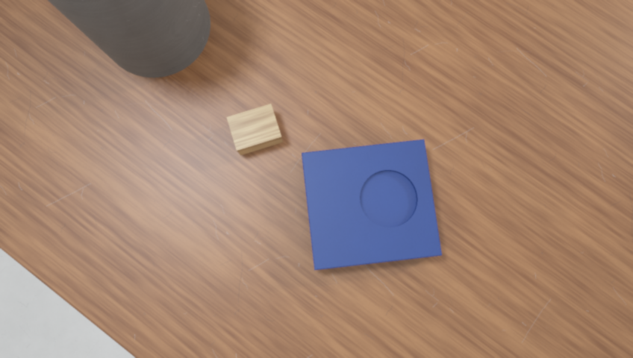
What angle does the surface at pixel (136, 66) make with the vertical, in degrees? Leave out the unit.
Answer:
0
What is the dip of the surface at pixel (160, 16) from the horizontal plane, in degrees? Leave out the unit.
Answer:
90
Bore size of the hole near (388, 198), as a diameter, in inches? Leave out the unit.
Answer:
1.3
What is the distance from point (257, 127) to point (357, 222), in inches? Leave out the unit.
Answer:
3.2
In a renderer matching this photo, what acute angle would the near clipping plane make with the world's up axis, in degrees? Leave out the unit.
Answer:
81
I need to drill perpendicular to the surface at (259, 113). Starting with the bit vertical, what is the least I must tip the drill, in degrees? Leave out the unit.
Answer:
0
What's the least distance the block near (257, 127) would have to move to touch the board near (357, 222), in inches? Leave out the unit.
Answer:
0.6
